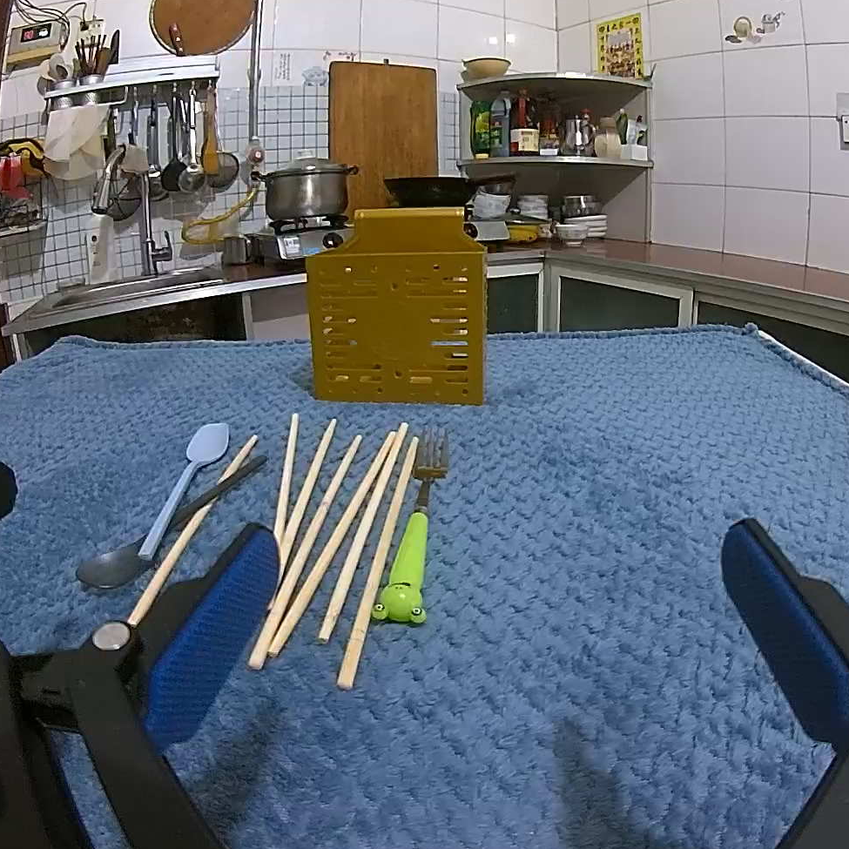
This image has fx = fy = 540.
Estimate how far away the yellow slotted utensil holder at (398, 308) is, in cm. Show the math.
Actual size ≈ 15.2 cm
Edge pixels: (308, 305), (485, 305)
Apparent size = 485 - 308 = 177 px
Depth = focal length × actual size / apparent size = 540 × 15.2 / 177 = 46.4 cm
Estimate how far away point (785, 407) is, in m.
0.450
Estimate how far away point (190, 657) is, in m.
0.064
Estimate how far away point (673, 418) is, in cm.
43.3
